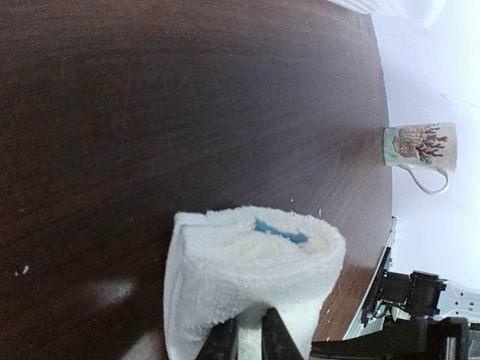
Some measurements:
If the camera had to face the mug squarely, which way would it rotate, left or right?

Right.

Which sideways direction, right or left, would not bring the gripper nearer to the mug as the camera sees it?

Left.

